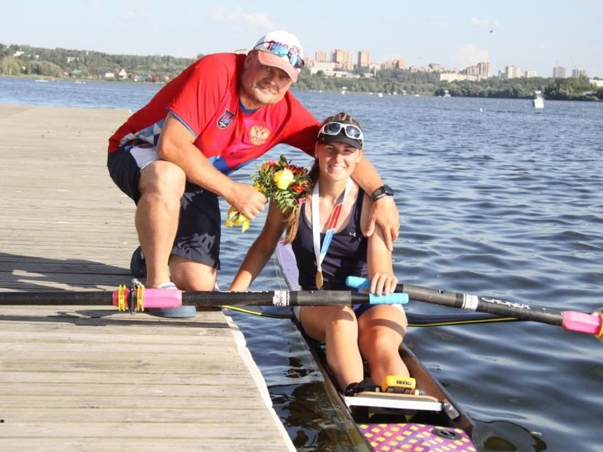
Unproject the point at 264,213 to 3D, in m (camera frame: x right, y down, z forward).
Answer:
(-0.61, -0.21, 12.71)

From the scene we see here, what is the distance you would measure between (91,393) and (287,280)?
359 centimetres

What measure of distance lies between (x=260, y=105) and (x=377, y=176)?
0.91 m

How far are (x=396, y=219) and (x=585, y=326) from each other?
1.41 meters

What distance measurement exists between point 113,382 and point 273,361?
267 cm

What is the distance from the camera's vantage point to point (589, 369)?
622 centimetres

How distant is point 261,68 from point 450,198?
31.7 feet

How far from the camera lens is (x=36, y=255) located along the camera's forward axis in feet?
21.0

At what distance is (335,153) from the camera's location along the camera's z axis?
496 centimetres

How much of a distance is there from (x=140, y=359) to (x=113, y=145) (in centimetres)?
177

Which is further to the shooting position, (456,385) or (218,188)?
(456,385)

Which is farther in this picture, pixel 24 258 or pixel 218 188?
pixel 24 258

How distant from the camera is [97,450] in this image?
10.4ft

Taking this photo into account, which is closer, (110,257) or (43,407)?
(43,407)

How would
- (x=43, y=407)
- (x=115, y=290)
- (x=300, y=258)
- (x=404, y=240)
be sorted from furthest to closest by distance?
(x=404, y=240) > (x=300, y=258) > (x=115, y=290) > (x=43, y=407)

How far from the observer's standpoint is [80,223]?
7.72 m

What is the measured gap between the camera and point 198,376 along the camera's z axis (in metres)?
4.04

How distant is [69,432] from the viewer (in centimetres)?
332

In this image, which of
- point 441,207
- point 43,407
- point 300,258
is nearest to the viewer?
point 43,407

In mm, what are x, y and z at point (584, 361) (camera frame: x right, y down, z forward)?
(2337, 1123, 6363)

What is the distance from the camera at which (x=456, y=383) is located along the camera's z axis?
599 cm

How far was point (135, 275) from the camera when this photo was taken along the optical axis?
19.5ft

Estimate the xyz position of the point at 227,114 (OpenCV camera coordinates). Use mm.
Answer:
(-484, -730, 5047)
